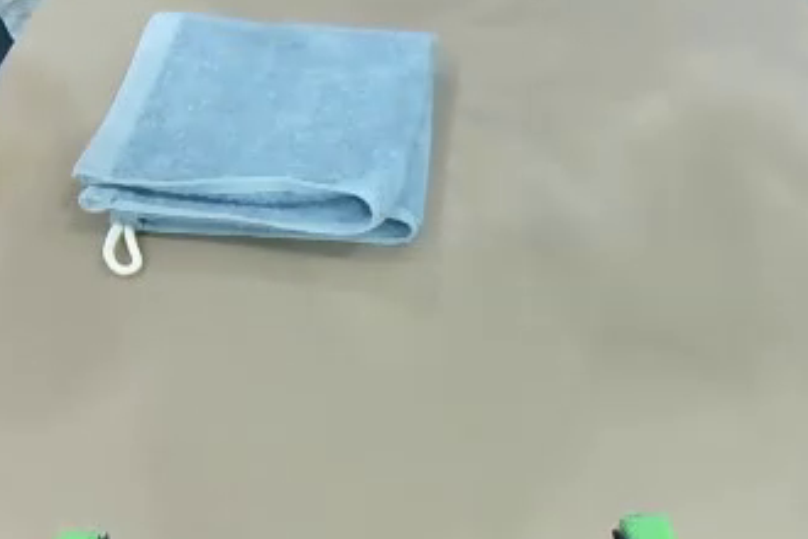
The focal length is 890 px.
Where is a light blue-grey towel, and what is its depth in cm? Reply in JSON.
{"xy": [243, 128], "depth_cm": 52.0}
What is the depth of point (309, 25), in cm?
58.6
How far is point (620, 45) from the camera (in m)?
0.587
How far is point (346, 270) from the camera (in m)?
0.459
